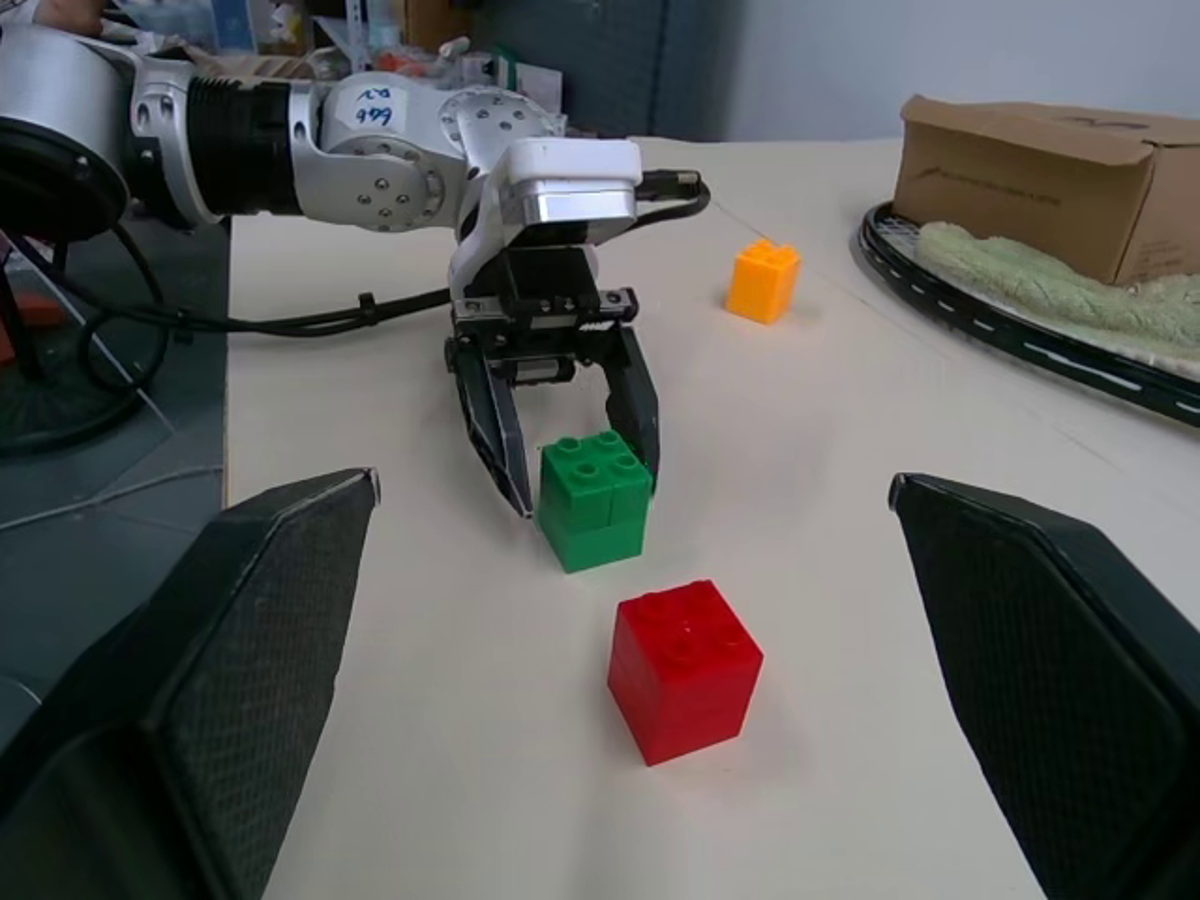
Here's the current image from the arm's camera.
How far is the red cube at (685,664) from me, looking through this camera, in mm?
193

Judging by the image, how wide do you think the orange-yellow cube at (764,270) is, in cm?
3.8

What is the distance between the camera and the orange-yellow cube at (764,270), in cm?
44.2

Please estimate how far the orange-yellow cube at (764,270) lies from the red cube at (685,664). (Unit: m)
0.308

